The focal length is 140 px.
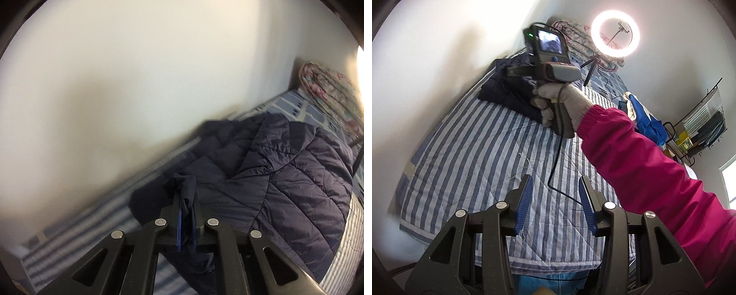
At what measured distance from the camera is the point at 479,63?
1.066 ft

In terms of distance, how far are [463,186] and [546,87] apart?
0.249 m

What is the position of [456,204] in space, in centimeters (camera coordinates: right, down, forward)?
(-18.9, 11.5, 20.9)

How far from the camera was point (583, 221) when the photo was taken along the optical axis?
310mm

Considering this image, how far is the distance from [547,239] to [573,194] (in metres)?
0.134

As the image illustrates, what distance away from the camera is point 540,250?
23.2cm

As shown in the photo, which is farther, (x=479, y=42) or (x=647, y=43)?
(x=647, y=43)

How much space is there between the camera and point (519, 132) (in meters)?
0.363

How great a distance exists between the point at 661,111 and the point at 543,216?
2.375m

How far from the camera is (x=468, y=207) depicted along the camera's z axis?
8.57 inches

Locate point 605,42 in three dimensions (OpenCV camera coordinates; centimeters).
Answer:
(25.1, -50.0, 52.1)

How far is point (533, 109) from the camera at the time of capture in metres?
0.387

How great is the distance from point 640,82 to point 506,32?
73.12 inches

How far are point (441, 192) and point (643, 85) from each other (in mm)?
2195

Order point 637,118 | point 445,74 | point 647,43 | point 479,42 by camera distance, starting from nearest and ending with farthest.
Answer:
point 445,74
point 479,42
point 637,118
point 647,43

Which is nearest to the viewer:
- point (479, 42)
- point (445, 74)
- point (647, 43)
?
point (445, 74)

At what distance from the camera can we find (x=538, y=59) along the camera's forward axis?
20.9 cm

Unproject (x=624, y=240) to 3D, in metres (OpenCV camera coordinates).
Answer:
(0.033, 0.044, 0.047)

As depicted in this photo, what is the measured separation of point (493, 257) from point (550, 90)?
0.748 feet

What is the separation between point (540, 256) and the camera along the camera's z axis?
22.4 cm

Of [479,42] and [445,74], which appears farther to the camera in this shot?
[479,42]

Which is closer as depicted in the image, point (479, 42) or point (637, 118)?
point (479, 42)

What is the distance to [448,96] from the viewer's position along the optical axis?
0.255 meters
